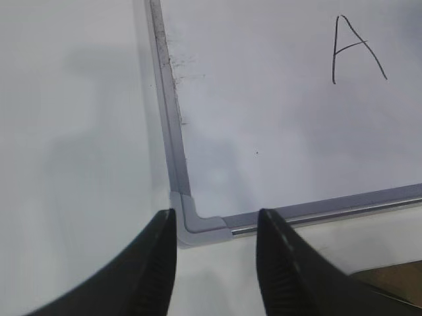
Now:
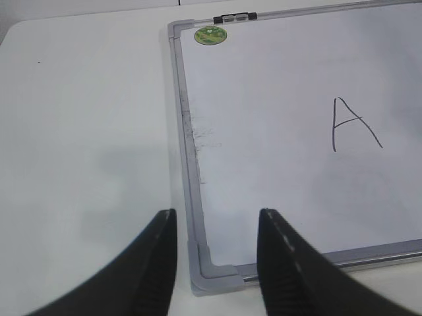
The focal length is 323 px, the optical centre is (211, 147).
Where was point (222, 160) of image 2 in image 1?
[206, 96]
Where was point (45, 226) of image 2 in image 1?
[3, 176]
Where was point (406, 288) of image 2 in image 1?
[397, 233]
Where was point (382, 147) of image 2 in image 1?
[386, 78]
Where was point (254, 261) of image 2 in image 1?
[243, 212]
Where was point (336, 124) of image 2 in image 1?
[337, 50]
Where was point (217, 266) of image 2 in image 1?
[203, 218]
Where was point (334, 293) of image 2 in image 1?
on the gripper
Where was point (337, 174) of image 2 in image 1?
[335, 112]
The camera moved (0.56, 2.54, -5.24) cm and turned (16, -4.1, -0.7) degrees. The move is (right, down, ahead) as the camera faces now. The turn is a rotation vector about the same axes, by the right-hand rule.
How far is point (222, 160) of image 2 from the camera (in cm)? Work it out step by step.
Match in image 1: (206, 96)
Lens distortion: small
With the camera's turn undone = (206, 96) rotated by (-16, 4.1, 0.7) degrees = (229, 187)
Parallax in y = 187 - 160 = 27 px
Pixels from centre = 187 - 147 = 40 px
Depth = (focal length * move down - pixels from centre * move ahead) / parallax = (323 * 2.54 - 40 * (-5.24)) / 27 = (820.42 - (-209.6)) / 27 = 1030.02 / 27 = 38.1 cm
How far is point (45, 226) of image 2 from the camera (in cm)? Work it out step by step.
Match in image 1: (3, 176)
Lens distortion: small
With the camera's turn undone = (3, 176) rotated by (-16, 4.1, 0.7) degrees = (21, 266)
Parallax in y = 266 - 226 = 40 px
Pixels from centre = 266 - 147 = 119 px
Depth = (focal length * move down - pixels from centre * move ahead) / parallax = (323 * 2.54 - 119 * (-5.24)) / 40 = (820.42 - (-623.56)) / 40 = 1443.98 / 40 = 36.1 cm
